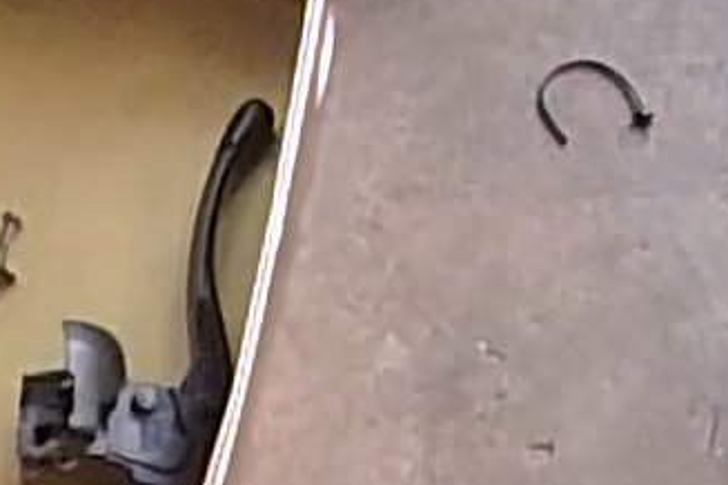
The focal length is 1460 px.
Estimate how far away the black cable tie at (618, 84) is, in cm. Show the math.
Endpoints: (534, 110), (652, 110)
Physical size ≈ 4.8 cm
Apparent size = 652 - 534 = 118 px
Depth = focal length × physical size / apparent size = 1460 × 4.8 / 118 = 59.4 cm
